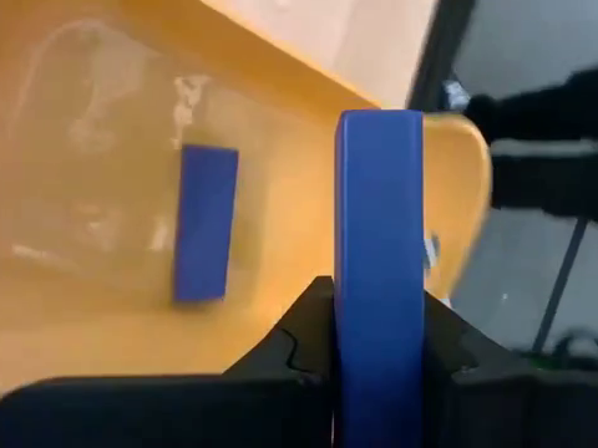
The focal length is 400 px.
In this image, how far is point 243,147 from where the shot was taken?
209 mm

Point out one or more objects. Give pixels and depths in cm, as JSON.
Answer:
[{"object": "purple block", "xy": [380, 249], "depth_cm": 7.0}]

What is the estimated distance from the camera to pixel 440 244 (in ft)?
0.609

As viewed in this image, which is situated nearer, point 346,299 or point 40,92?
point 346,299

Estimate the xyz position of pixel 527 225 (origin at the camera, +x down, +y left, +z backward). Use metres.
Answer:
(0.006, -0.831, -1.412)

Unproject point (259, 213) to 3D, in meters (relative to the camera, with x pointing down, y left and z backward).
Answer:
(-0.006, 0.021, -0.218)

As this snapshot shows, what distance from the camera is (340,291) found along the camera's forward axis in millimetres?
71

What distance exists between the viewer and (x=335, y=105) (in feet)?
0.641

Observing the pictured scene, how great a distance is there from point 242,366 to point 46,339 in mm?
120

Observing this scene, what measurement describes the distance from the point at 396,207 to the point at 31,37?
0.178m

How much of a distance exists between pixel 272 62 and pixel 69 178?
4.09 inches

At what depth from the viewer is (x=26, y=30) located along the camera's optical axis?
0.171 m

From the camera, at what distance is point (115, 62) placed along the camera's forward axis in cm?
18.3

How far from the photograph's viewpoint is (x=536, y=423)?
0.039 m

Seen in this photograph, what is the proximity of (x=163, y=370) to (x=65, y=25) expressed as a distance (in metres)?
0.148

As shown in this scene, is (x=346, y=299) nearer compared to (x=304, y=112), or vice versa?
(x=346, y=299)

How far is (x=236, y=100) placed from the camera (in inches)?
8.02

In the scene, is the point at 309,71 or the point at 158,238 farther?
the point at 158,238
